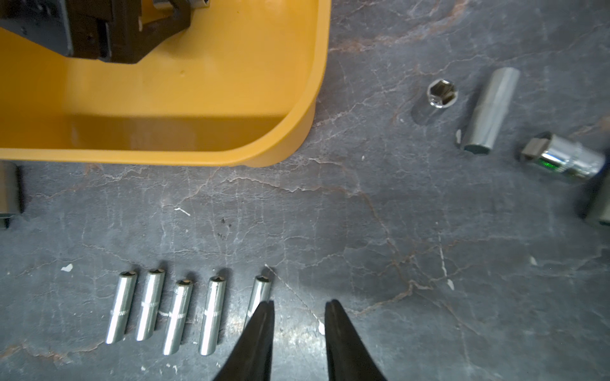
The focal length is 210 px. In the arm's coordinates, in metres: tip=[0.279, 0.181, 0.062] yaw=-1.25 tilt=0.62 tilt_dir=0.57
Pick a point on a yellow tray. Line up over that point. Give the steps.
Yellow tray: pixel (214, 102)
Spot straight below the gripper: (313, 278)
Error right in the picture ~ -0.078 m
Error up in the picture ~ 0.125 m
Picture right, in the arm's axes = (cos(yaw), sin(yaw)) = (cos(-1.25), sin(-1.25)) = (0.315, -0.949)
Picture up, in the arm's axes = (-sin(yaw), cos(yaw)) = (0.949, 0.315)
Move = error right * picture right + error up * picture up = -0.078 * (0.315, -0.949) + 0.125 * (0.949, 0.315) = (0.094, 0.113) m
Target = tip + move = (0.279, 0.181) + (0.094, 0.113) = (0.373, 0.294) m
Length of the move = sqrt(0.094**2 + 0.113**2) = 0.147 m
Already lined up (within 0.02 m)? 0.147 >= 0.02, so no
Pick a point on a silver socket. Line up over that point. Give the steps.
Silver socket: pixel (119, 312)
Spot straight below the gripper: (313, 278)
Error right in the picture ~ -0.146 m
Error up in the picture ~ -0.028 m
Picture right, in the arm's axes = (cos(yaw), sin(yaw)) = (cos(-1.25), sin(-1.25)) = (0.315, -0.949)
Picture up, in the arm's axes = (-sin(yaw), cos(yaw)) = (0.949, 0.315)
Move = error right * picture right + error up * picture up = -0.146 * (0.315, -0.949) + (-0.028) * (0.949, 0.315) = (-0.073, 0.130) m
Target = tip + move = (0.279, 0.181) + (-0.073, 0.130) = (0.206, 0.311) m
Length of the move = sqrt((-0.073)**2 + 0.130**2) = 0.149 m
Already lined up (within 0.02 m)? 0.149 >= 0.02, so no
